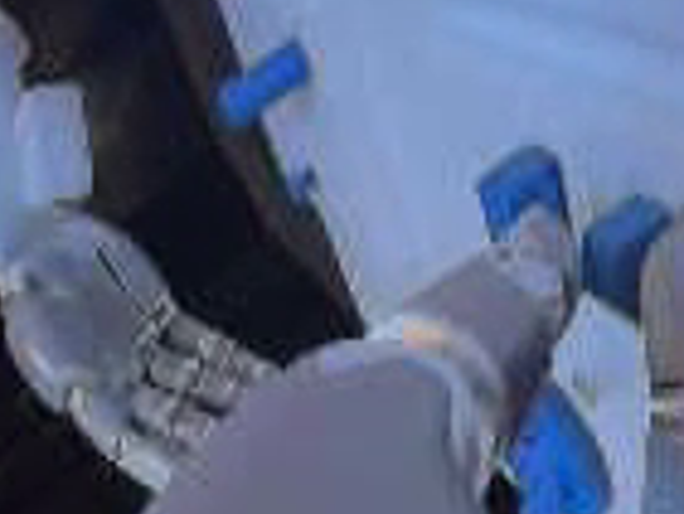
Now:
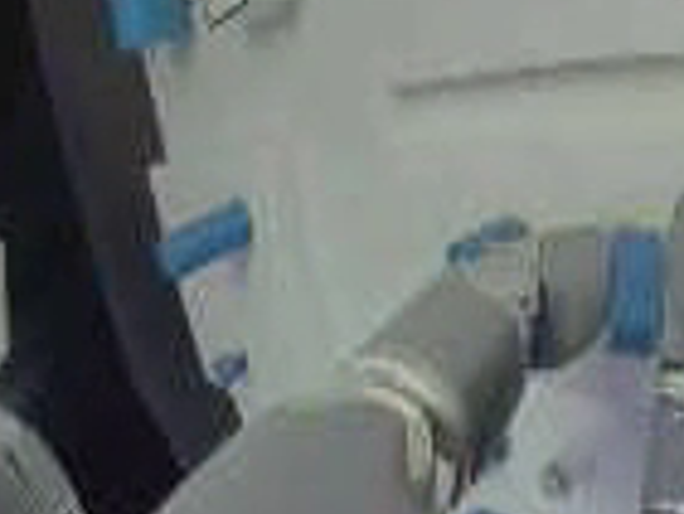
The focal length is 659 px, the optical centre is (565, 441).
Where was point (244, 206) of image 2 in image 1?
[303, 50]
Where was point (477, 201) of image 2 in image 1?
[523, 112]
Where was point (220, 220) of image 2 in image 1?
[281, 61]
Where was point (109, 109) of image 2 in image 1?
out of view
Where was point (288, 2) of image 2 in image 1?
out of view
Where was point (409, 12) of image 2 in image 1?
out of view
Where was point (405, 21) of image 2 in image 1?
out of view
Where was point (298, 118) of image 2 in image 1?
out of view
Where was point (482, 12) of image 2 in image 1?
out of view
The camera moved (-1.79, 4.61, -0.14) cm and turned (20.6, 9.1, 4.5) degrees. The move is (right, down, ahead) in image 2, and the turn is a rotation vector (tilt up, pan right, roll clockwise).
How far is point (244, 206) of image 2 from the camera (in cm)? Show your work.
Match in image 1: (303, 50)
Lens distortion: too large to triangulate
Depth by eye ≈ 24.9 cm
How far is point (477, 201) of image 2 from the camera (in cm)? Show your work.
Match in image 1: (523, 112)
Lens distortion: too large to triangulate
Depth by eye ≈ 17.2 cm
